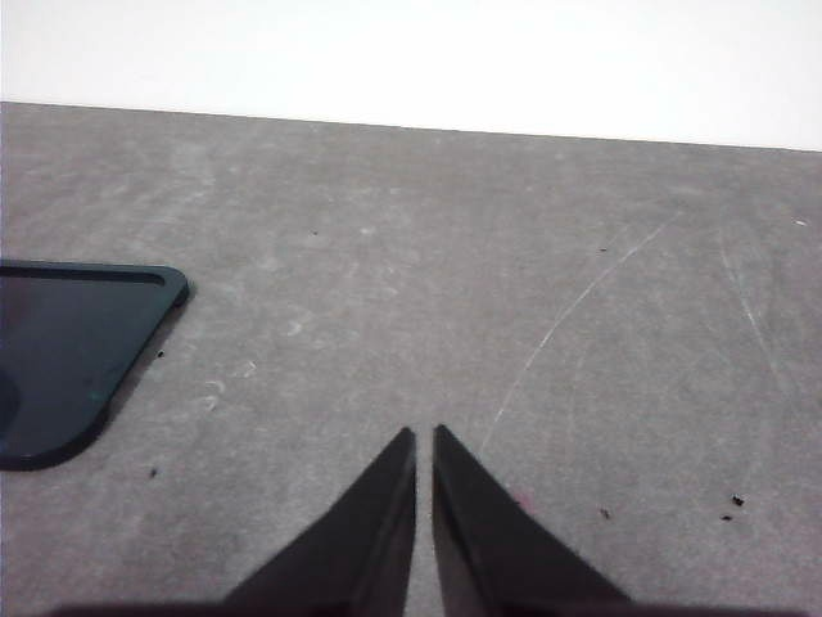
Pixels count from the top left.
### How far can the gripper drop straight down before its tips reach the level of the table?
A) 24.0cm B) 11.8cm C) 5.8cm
B) 11.8cm

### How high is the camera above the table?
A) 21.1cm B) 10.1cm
A) 21.1cm

